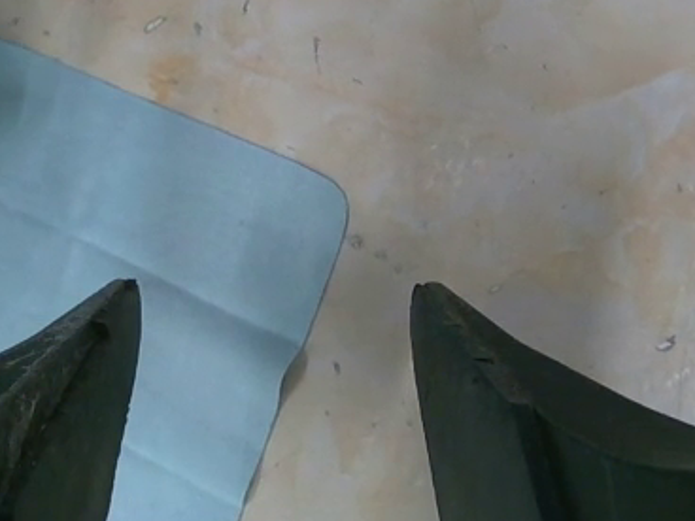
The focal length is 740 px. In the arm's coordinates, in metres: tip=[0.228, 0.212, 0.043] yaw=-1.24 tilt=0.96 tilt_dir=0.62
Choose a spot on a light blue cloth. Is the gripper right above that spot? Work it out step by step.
Light blue cloth: at (87, 185)
Going straight down, the gripper lands at: (326, 284)
Gap right in the picture ≈ -0.069 m
Gap up in the picture ≈ 0.024 m
Picture right, in the arm's axes = (cos(yaw), sin(yaw)) = (cos(-1.24), sin(-1.24)) = (0.325, -0.946)
Picture up, in the arm's axes = (-sin(yaw), cos(yaw)) = (0.946, 0.325)
Move = gap right × picture right + gap up × picture up = -0.069 × (0.325, -0.946) + 0.024 × (0.946, 0.325) = (0.000, 0.073) m
New position = tip + move = (0.228, 0.212) + (0.000, 0.073) = (0.228, 0.285) m
Length of the move = √(0.000² + 0.073²) = 0.073 m
Lined up (within 0.02 m)? 0.073 ≥ 0.02, so no
